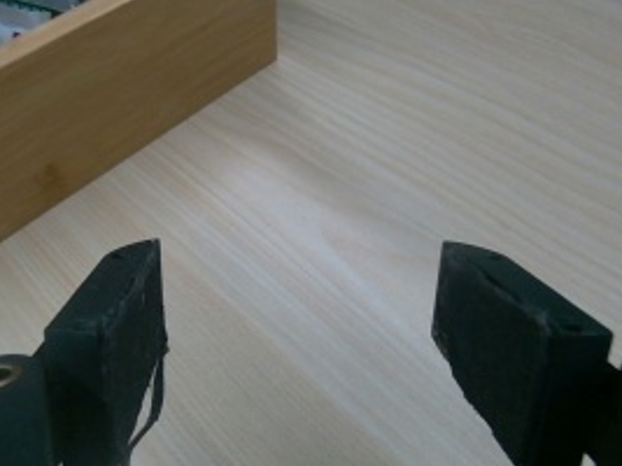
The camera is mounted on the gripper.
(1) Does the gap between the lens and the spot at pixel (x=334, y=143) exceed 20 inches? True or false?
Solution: False.
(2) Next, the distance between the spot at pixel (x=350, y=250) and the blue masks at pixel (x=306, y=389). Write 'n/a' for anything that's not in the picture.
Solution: n/a
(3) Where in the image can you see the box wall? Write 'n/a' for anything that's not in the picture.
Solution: (x=17, y=126)
